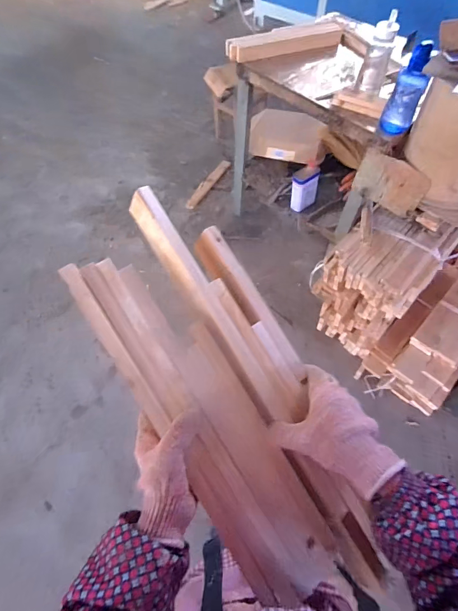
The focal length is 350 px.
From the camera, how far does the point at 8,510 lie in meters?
1.216

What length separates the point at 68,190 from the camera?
1962 millimetres

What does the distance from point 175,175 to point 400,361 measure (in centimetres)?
150.1

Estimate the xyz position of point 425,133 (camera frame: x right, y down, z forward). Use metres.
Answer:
(0.553, -0.483, 0.986)

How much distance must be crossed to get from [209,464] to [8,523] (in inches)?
48.00

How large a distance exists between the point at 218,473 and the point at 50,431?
121.7 centimetres

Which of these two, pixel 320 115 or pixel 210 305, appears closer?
pixel 210 305

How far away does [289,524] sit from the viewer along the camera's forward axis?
0.406 meters

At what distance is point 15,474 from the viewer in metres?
1.280

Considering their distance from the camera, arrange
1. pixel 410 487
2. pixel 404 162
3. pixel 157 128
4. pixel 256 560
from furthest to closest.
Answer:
pixel 157 128, pixel 404 162, pixel 256 560, pixel 410 487

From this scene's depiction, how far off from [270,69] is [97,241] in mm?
1123

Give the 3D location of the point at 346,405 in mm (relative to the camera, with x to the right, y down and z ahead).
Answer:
(135, 115, 401)

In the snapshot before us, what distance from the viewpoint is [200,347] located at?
0.428 metres

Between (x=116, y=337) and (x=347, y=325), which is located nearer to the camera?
(x=116, y=337)

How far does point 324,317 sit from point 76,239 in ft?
4.270

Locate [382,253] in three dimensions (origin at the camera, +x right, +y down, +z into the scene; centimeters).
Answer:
(53.2, -17.9, 121.3)

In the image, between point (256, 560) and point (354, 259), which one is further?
point (354, 259)

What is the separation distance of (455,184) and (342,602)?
1.059 meters

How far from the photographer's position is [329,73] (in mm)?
1194

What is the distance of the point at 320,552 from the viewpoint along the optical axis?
40.8 cm

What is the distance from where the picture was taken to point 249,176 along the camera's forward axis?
64.65 inches

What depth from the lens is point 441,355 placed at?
1217mm

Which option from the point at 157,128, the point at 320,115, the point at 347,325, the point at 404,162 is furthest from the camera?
the point at 157,128
